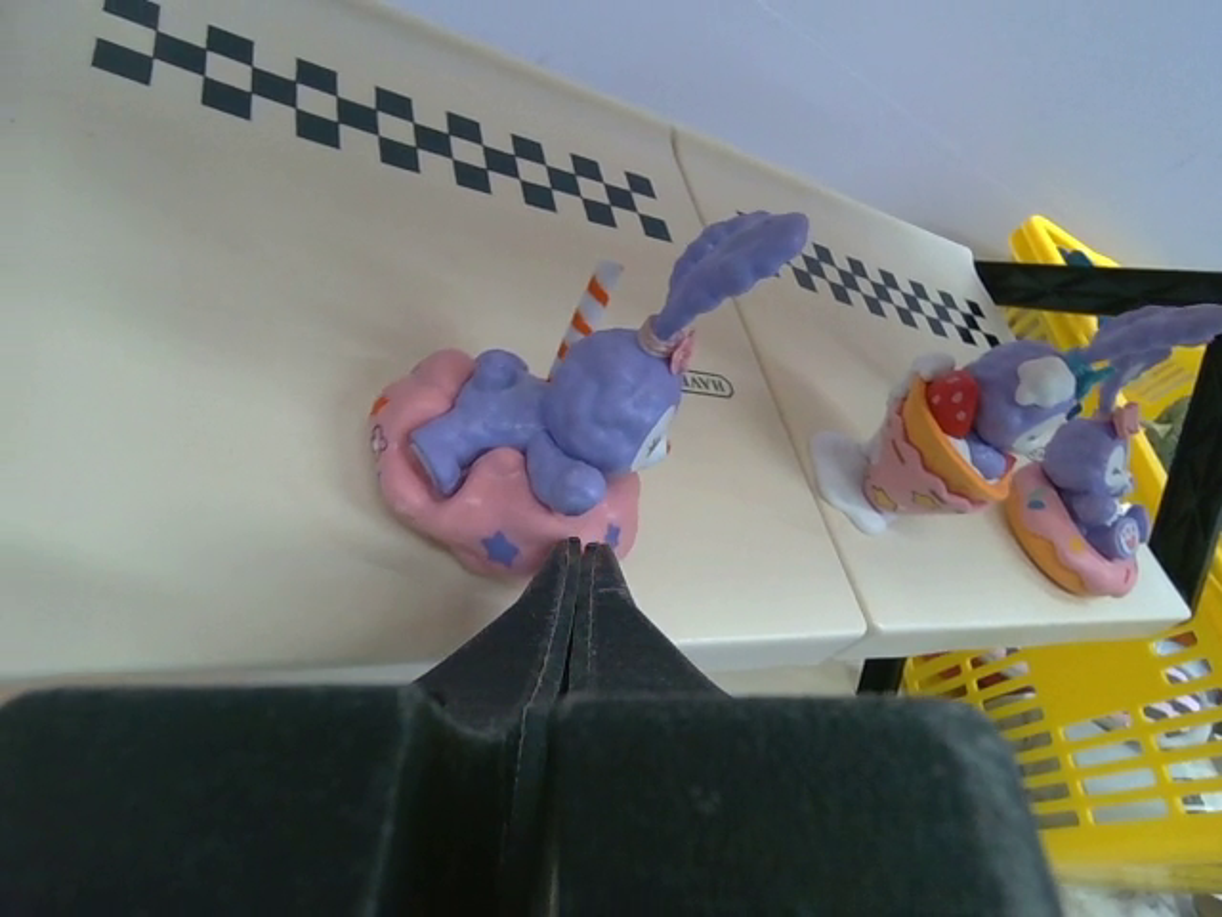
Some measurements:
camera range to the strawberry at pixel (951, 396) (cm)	20.9
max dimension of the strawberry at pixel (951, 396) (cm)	1.8
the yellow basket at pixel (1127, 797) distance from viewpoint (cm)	39.7
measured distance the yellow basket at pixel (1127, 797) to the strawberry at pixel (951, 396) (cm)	32.7
